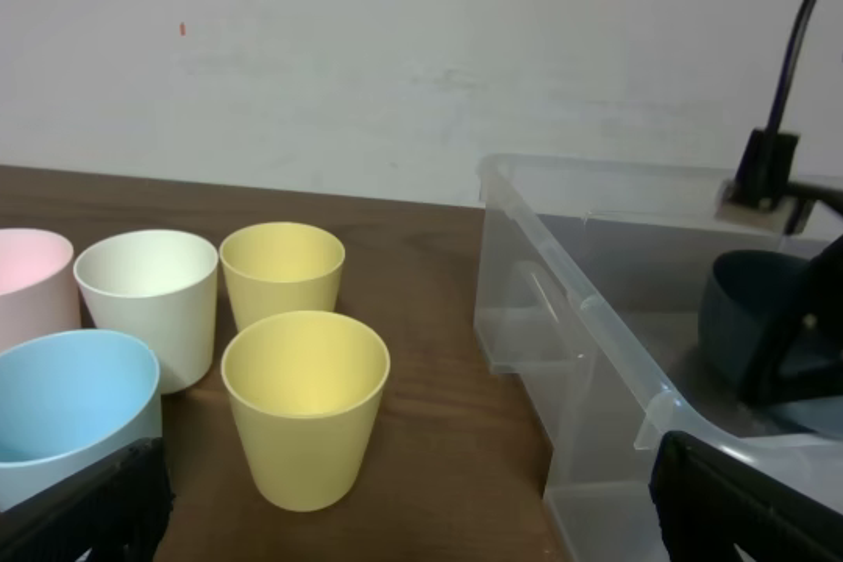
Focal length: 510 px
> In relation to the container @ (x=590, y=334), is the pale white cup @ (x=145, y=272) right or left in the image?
left
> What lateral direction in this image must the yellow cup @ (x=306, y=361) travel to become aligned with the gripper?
right
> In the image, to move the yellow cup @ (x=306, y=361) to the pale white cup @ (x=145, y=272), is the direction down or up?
up
